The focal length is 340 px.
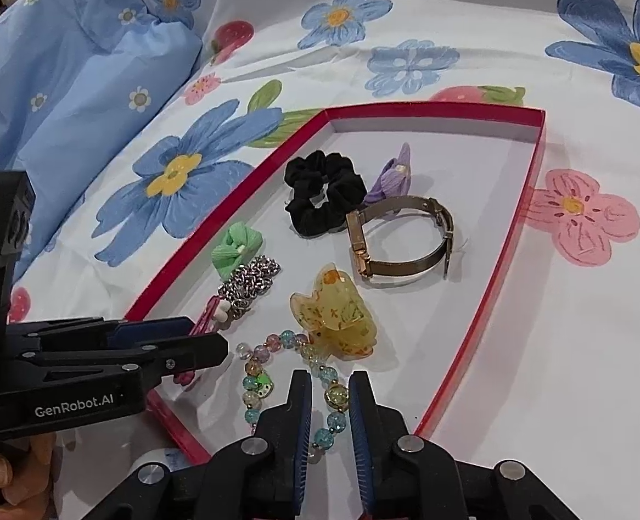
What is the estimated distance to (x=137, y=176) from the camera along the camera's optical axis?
42.6 cm

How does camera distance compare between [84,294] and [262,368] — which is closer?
[262,368]

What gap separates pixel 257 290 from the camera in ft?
0.700

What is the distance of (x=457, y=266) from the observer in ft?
0.546

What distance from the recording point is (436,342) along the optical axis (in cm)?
14.3

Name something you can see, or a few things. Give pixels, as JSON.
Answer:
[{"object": "bracelet", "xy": [337, 396]}, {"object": "blue pillow", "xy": [58, 63]}]

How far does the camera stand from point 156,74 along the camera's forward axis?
521 mm

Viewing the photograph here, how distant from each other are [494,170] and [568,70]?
0.598 ft

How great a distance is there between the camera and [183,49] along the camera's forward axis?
541 millimetres

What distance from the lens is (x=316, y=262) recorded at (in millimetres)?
212

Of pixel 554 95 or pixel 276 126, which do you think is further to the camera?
pixel 276 126

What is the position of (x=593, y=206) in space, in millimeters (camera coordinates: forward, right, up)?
(153, 164, 37)

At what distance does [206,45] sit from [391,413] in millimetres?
717

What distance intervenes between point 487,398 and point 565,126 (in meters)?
0.215

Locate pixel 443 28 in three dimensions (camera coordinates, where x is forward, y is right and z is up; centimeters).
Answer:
(32.3, 14.7, 28.8)

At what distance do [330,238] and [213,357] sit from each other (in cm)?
10.5

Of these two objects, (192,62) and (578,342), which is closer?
(578,342)

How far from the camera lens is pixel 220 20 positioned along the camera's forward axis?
0.506m
